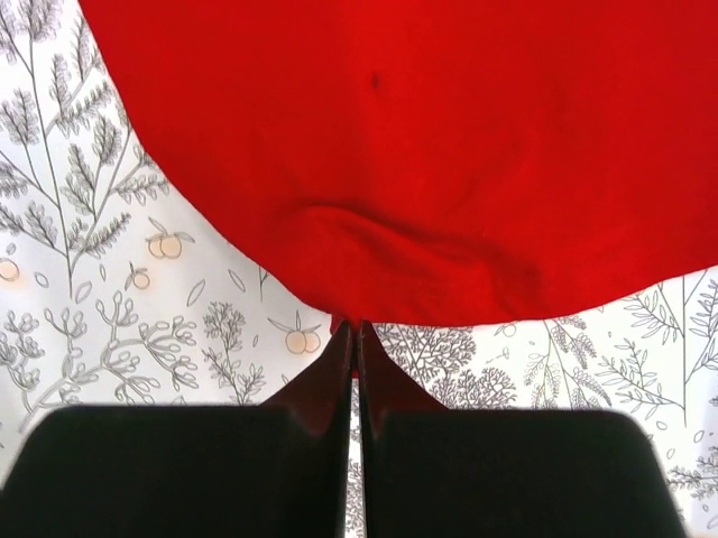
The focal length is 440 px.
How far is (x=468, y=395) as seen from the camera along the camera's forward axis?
0.664 ft

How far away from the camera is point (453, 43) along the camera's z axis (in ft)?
0.513

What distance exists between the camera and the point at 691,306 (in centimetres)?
19.1

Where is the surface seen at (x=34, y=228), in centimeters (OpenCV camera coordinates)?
(-13.1, -1.9, 17.6)

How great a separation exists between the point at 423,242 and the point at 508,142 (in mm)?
50

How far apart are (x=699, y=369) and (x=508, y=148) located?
13.9cm

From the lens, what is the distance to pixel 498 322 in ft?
0.618

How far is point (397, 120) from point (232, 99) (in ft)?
0.201

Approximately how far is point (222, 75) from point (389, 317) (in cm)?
11.4

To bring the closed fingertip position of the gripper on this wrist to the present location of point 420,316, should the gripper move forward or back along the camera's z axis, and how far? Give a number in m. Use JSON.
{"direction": "forward", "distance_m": 0.039}

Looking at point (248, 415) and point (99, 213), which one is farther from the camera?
point (99, 213)

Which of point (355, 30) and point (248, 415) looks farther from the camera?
point (355, 30)

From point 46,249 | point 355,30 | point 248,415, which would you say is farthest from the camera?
point 46,249

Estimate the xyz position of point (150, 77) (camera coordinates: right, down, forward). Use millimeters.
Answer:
(-76, -71, 158)

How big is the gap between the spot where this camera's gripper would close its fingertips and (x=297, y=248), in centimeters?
4.6

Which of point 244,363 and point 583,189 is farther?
point 244,363

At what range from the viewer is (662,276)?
7.18 inches

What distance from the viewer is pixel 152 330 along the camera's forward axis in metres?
0.190

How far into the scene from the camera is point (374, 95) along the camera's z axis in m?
0.162

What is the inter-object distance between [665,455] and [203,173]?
0.251 m

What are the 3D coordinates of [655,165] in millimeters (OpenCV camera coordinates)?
(116, -42, 170)

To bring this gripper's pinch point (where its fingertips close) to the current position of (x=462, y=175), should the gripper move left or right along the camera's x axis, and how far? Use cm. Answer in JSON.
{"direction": "right", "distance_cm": 4.1}

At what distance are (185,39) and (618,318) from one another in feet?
0.679

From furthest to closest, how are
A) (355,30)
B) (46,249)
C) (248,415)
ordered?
1. (46,249)
2. (355,30)
3. (248,415)

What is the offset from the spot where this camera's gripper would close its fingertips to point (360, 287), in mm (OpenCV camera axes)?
(2, -14, 33)

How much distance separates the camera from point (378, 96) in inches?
6.37

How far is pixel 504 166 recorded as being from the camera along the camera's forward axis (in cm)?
16.9
